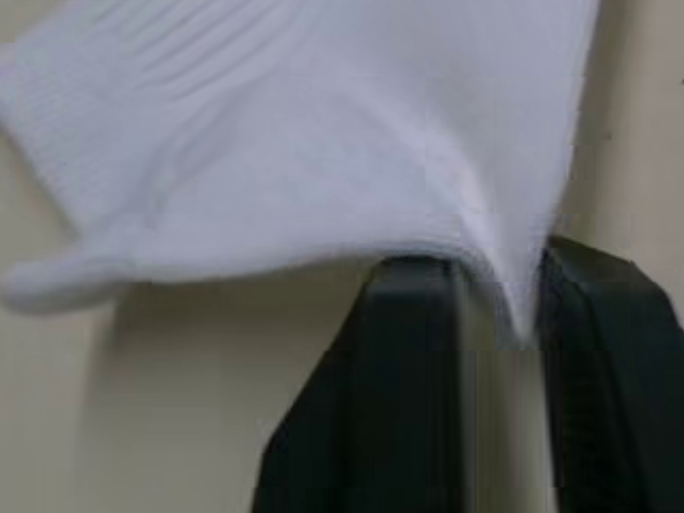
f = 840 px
The depth of the surface at (137,462) is 4 inches.
Seen from the camera, the surface at (417,169) lies at a depth of 4 inches.
Measured from the camera, the surface at (558,142) is 4 inches away.
Measured in 3D, the distance from the surface at (137,462) to the surface at (558,142) is 3 inches.
The camera sees the surface at (635,144) at a depth of 4 inches.
